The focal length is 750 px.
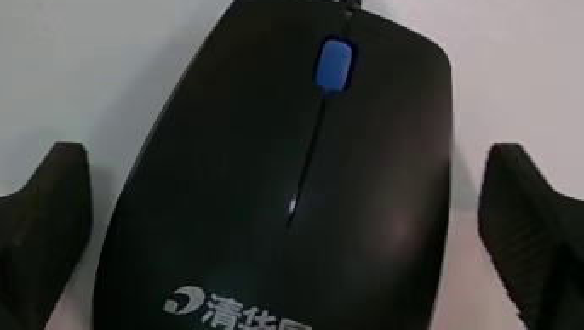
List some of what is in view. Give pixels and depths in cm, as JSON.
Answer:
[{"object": "mouse", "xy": [288, 279], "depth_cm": 12.3}]

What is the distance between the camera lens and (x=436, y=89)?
0.154 meters

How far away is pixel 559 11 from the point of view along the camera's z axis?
0.199 meters

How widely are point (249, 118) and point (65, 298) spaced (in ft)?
0.189

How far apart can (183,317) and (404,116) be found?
2.27 inches

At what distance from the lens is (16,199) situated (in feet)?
0.401

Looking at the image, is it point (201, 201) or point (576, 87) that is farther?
point (576, 87)

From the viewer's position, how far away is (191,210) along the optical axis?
0.423ft

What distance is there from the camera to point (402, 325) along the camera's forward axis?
0.426ft

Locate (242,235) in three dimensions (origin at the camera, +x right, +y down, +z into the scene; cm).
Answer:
(-0.9, 1.2, 12.6)

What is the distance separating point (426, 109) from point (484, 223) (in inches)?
1.09

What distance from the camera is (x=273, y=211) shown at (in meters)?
0.128

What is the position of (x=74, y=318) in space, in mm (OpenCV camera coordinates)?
(-46, 32, 155)

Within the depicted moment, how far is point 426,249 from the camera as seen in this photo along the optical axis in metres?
0.138

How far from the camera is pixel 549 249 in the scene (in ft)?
0.405

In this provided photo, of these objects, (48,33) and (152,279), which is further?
(48,33)
